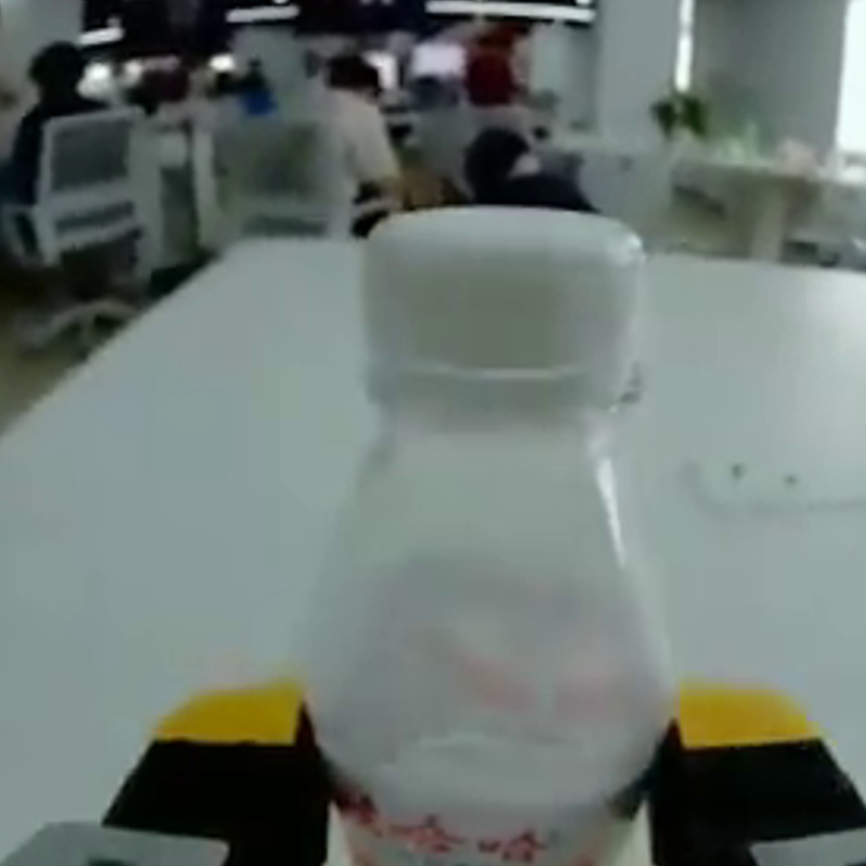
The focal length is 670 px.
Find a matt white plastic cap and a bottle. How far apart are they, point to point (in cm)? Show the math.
Matt white plastic cap: pixel (492, 307), depth ≈ 6.7 cm
Bottle: pixel (486, 647), depth ≈ 7.5 cm
Offset in the image plane ≈ 3.8 cm
Depth offset = 7.5 − 6.7 = 0.8 cm
Total distance = √(offset in the image plane² + depth offset²) = √(3.8² + 0.8²) = 3.9 cm
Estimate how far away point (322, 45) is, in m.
2.682
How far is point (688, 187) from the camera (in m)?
3.311
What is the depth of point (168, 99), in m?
2.790
